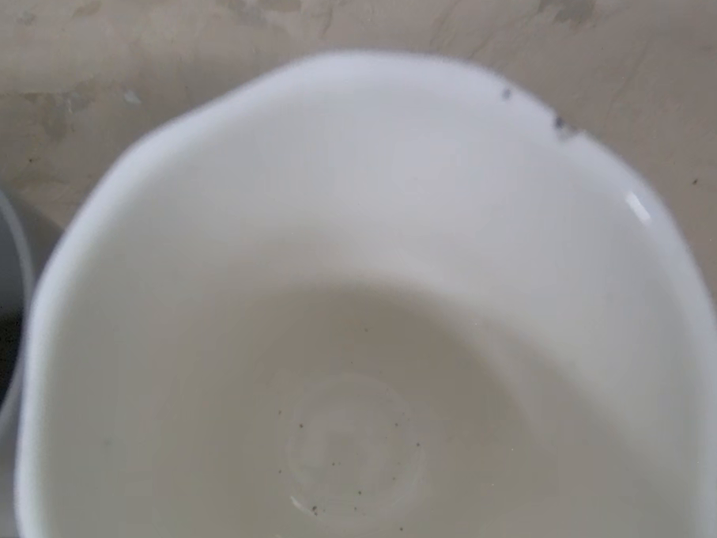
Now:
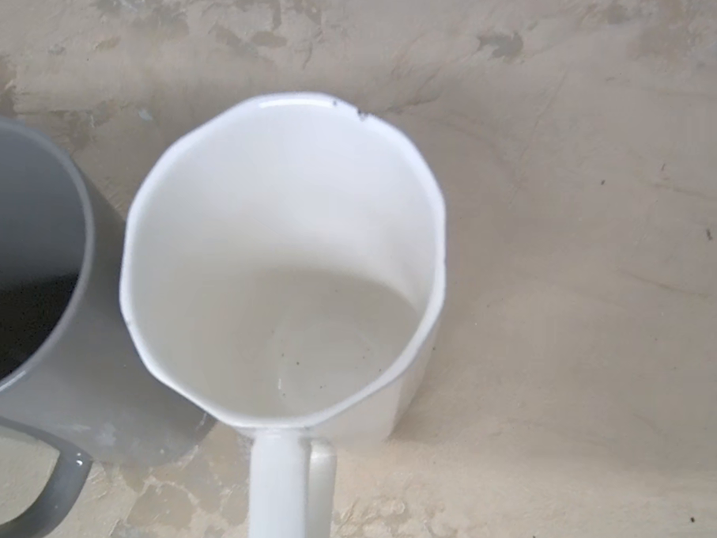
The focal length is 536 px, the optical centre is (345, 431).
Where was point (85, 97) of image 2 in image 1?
[61, 76]
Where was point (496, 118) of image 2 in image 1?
[561, 99]
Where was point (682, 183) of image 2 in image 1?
out of view
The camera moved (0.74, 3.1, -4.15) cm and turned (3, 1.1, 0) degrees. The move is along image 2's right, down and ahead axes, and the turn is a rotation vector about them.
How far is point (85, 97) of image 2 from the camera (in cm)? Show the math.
In image 1: (61, 76)
Lens distortion: small, but non-square pixels can throw off triangulation
Depth by eye ≈ 28.6 cm
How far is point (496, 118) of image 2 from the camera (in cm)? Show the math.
In image 1: (561, 99)
Lens distortion: small, but non-square pixels can throw off triangulation
Depth by eye ≈ 25.7 cm
